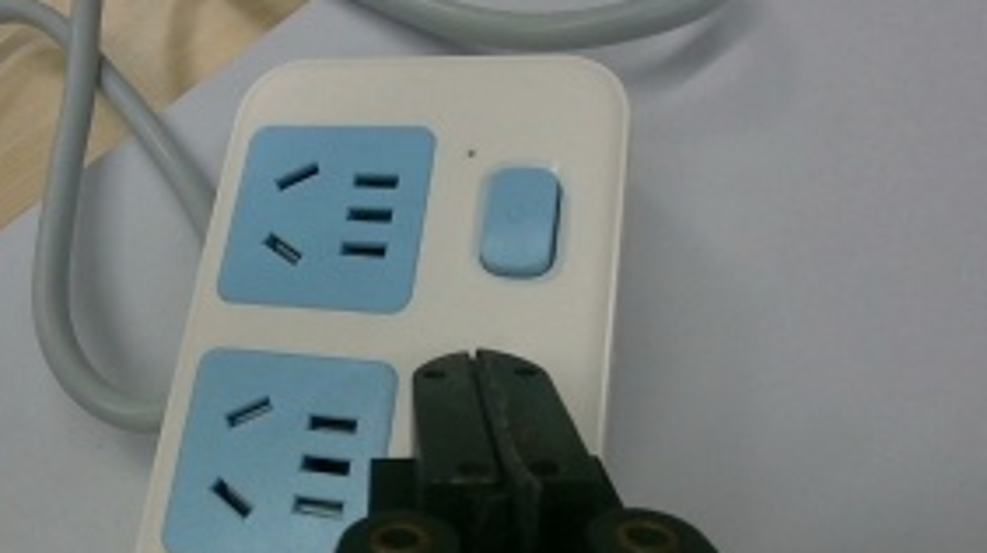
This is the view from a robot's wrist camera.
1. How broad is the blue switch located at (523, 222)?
11 mm
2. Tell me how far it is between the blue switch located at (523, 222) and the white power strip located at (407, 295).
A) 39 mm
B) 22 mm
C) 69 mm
B
